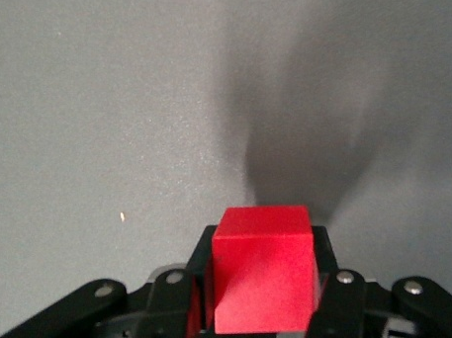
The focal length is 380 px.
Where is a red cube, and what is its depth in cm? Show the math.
Pixel: (264, 262)
Edges: (262, 206), (267, 332)
Apparent span = sqrt((267 - 262)**2 + (332 - 206)**2) = 126 px
Physical span ~ 4.4 cm
Depth = focal length * physical span / apparent span = 380 * 4.4 / 126 = 13.3 cm
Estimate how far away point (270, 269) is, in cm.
13.0
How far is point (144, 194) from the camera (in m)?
0.180
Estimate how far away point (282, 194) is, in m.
0.177
